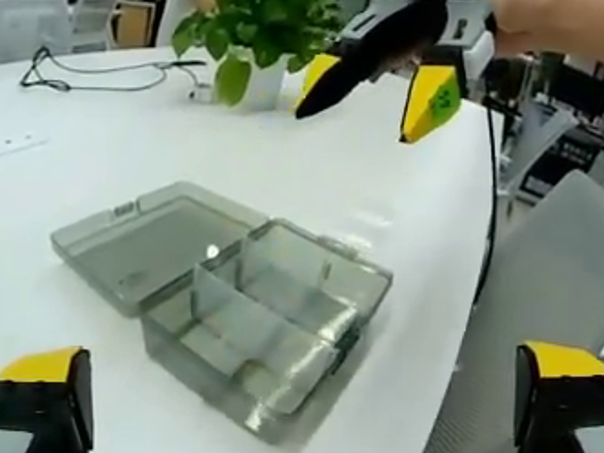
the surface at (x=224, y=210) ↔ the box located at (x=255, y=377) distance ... 17.3 centimetres
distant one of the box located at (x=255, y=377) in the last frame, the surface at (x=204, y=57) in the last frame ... the surface at (x=204, y=57) in the last frame
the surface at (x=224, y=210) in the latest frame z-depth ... 36.5 centimetres
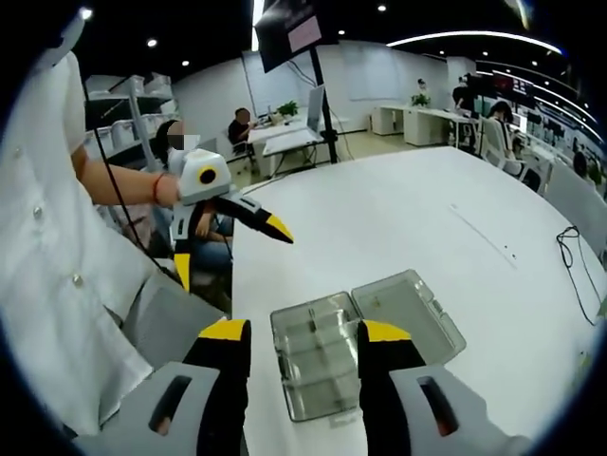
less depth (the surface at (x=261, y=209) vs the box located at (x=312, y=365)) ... the box located at (x=312, y=365)
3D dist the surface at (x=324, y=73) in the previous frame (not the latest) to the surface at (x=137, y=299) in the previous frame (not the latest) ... 19.3 centimetres
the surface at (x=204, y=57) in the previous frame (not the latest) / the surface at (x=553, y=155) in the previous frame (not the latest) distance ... 251.3 centimetres
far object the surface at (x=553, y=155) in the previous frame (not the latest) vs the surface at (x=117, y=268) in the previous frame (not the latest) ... the surface at (x=553, y=155) in the previous frame (not the latest)
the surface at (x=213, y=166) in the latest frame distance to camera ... 22.9 centimetres
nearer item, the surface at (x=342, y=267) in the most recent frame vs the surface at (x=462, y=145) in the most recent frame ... the surface at (x=342, y=267) in the most recent frame
